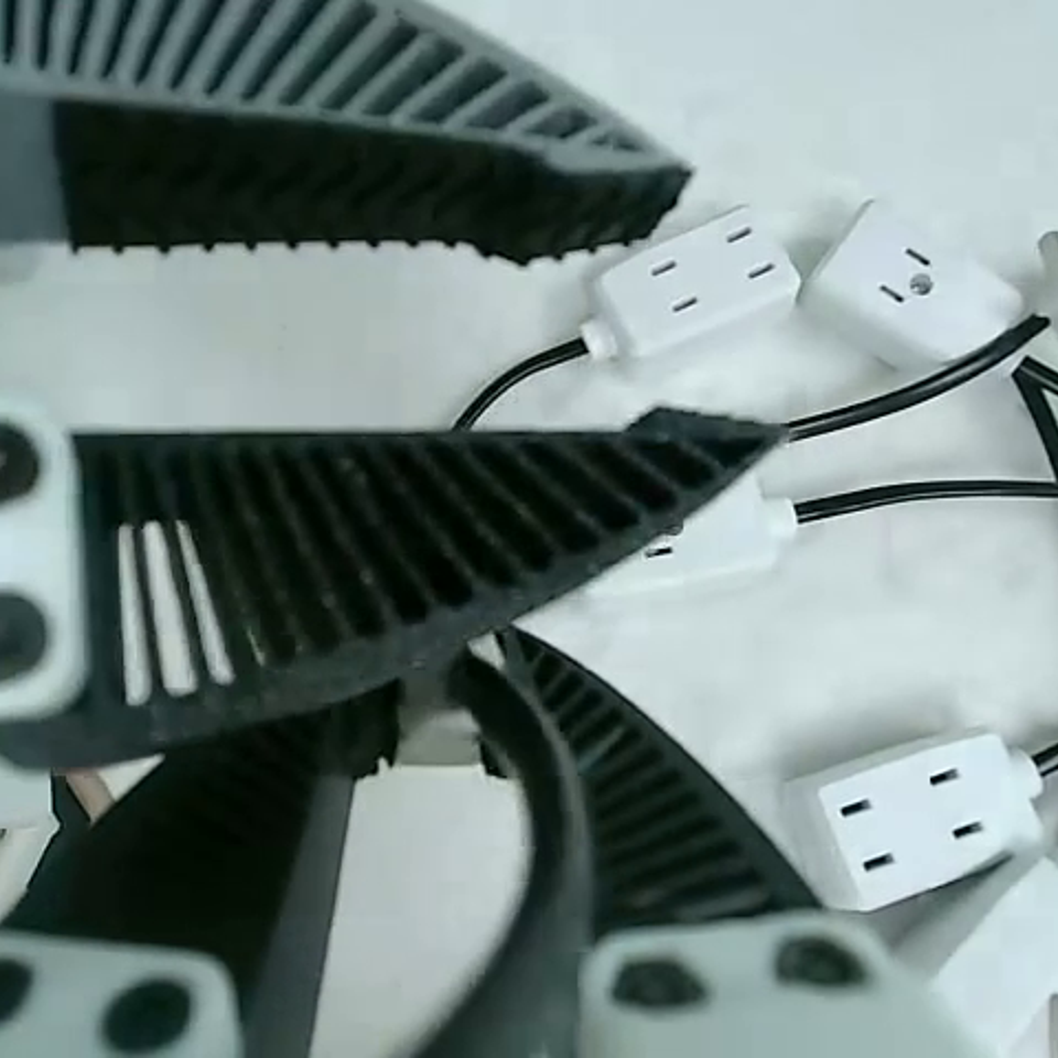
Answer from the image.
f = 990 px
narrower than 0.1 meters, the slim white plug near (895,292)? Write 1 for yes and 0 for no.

1

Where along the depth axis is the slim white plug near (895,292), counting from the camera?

Approximately 25.9 centimeters.

